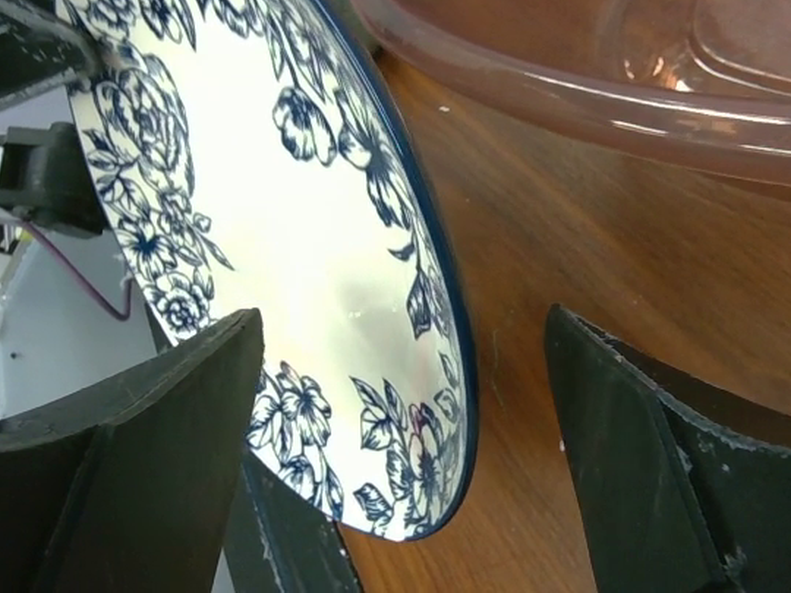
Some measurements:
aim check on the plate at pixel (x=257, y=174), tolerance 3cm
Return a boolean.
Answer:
False
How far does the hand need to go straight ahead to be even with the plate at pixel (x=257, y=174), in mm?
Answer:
Still 54mm.
